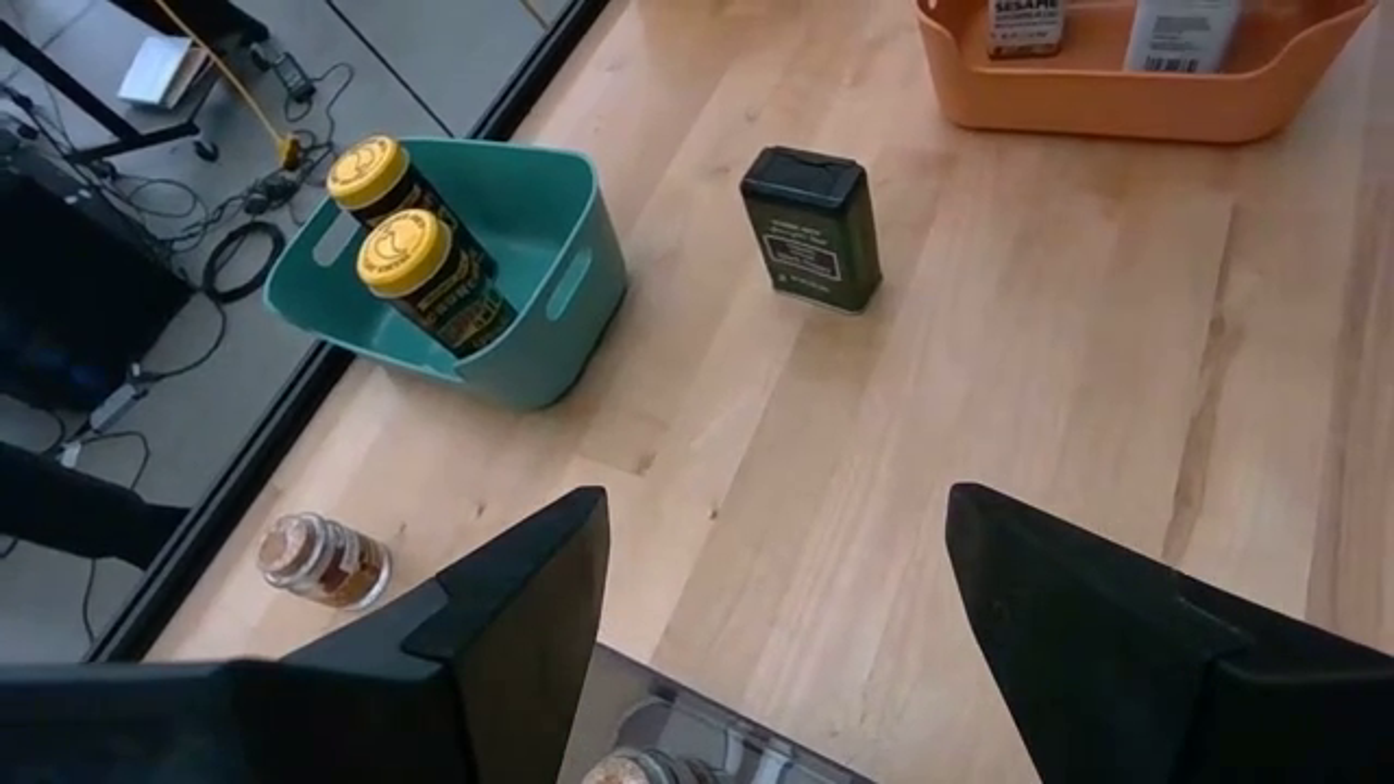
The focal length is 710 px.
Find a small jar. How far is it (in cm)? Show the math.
Pixel: (321, 562)
Edge pixels: (262, 538), (386, 584)
Size in pixels = sqrt((386 - 262)^2 + (584 - 538)^2) = 132 px
True size ≈ 6.7 cm
Distance = focal length * true size / size in pixels = 710 * 6.7 / 132 = 36.0 cm
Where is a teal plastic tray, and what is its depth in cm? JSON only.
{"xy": [519, 192], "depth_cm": 44.9}
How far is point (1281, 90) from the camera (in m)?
0.329
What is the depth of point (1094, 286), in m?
0.351
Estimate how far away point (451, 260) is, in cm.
36.3
